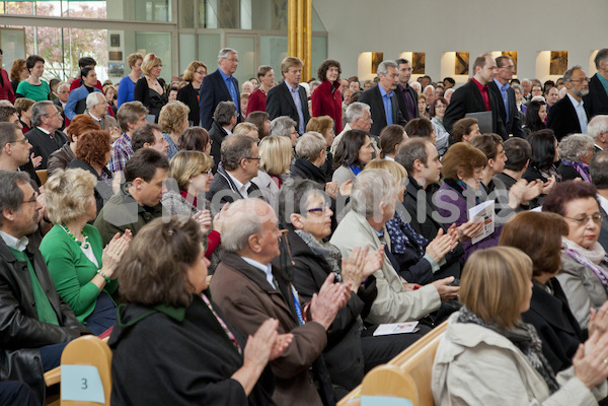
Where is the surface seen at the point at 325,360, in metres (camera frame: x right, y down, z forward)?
(0.10, 0.72, 3.09)

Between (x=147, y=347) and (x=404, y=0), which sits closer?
(x=147, y=347)

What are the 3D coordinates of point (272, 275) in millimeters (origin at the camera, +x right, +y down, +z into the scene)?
(-140, 318, 2965)

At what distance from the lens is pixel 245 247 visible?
9.35ft

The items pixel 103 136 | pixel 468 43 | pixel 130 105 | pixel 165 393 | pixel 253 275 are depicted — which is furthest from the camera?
pixel 468 43

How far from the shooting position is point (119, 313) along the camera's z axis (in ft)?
7.47

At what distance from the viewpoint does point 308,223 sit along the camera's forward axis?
339 cm

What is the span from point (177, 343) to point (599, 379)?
4.82ft

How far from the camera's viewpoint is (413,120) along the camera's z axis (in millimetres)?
6727

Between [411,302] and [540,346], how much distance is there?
115 cm

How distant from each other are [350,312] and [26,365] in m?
1.45

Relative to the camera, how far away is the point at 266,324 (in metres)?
2.46

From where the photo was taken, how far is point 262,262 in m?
2.90

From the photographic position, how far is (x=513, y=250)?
2406 mm

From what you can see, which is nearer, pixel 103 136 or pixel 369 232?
pixel 369 232

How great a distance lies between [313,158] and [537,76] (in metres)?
14.0

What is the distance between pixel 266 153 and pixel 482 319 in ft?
11.9

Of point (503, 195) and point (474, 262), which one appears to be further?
point (503, 195)

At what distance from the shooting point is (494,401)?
220cm

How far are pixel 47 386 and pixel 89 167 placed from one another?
2515mm

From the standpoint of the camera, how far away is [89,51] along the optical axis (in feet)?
60.4

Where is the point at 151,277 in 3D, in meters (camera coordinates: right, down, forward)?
(-0.51, 0.25, 2.24)

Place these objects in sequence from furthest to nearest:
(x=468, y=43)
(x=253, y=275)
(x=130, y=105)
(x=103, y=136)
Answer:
(x=468, y=43) > (x=130, y=105) > (x=103, y=136) > (x=253, y=275)
